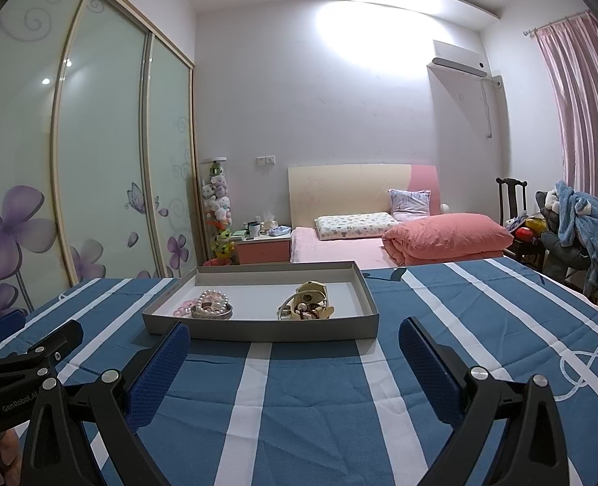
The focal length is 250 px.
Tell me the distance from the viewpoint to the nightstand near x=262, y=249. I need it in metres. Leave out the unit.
2.07
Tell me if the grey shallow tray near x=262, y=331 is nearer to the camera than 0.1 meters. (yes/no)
No.
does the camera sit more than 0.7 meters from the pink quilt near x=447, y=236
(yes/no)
Yes.
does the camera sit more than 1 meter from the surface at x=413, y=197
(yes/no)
Yes.
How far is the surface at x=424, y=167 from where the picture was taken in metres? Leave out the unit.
2.19
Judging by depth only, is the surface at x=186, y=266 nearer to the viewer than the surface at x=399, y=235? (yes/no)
No.
